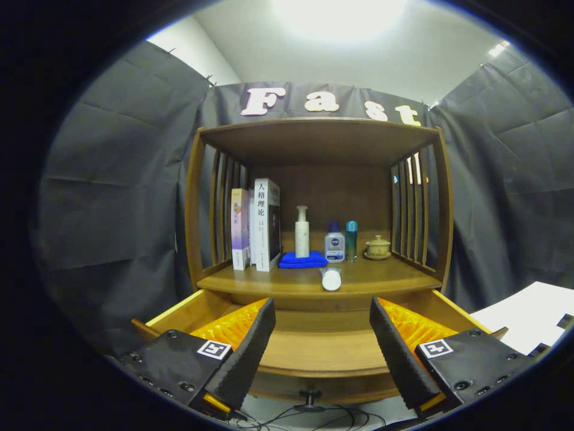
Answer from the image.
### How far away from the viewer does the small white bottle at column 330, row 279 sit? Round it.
About 14 in

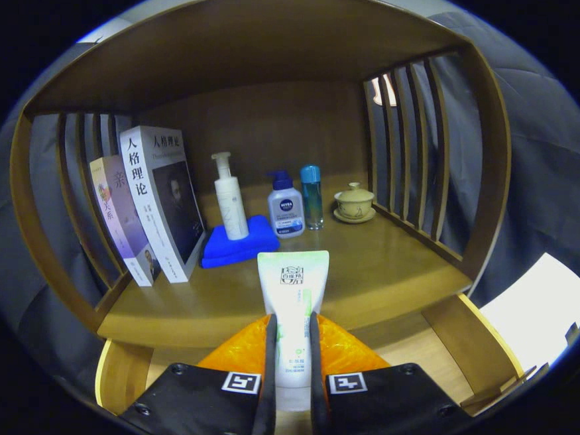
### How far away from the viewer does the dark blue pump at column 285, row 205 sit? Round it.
About 15 in

